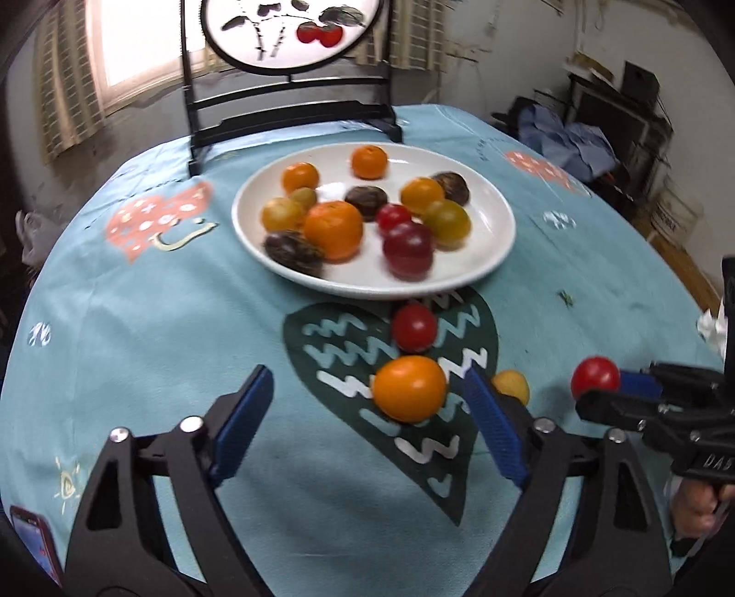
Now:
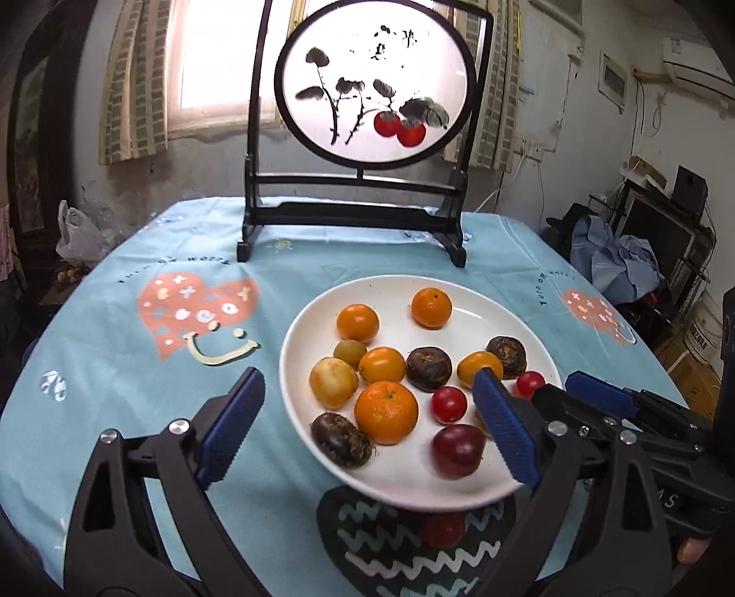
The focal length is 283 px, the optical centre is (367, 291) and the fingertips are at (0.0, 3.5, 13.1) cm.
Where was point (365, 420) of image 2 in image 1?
[313, 233]
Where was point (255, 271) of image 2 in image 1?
[207, 176]
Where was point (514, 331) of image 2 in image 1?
[452, 168]
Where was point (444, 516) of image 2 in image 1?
[409, 307]
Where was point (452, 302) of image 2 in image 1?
[388, 155]
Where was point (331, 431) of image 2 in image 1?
[281, 240]
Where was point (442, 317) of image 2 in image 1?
[380, 168]
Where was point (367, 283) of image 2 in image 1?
[306, 154]
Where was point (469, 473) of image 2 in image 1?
[426, 269]
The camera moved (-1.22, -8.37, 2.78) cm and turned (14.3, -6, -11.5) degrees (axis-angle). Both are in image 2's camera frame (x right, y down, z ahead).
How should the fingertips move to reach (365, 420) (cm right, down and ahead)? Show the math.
In image 1: (313, 233)
Lens distortion: too large to triangulate
Depth ≈ 17.8 cm
Right of the camera ≈ -0.1 cm
Down from the camera ≈ 8.8 cm
From the fingertips = (right, down, depth) - fingertips = (-0.1, 8.8, 17.8) - (0.0, 3.5, 13.1) = (-0.1, 5.3, 4.7) cm
Between the fingers? no
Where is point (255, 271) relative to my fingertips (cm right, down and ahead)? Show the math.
In image 1: (207, 176)
Lens distortion: too large to triangulate
Depth ≈ 34.8 cm
Right of the camera ≈ -14.7 cm
Down from the camera ≈ -2.6 cm
From the fingertips = (right, down, depth) - fingertips = (-14.7, -2.6, 34.8) - (0.0, 3.5, 13.1) = (-14.7, -6.1, 21.7) cm
Between the fingers? no
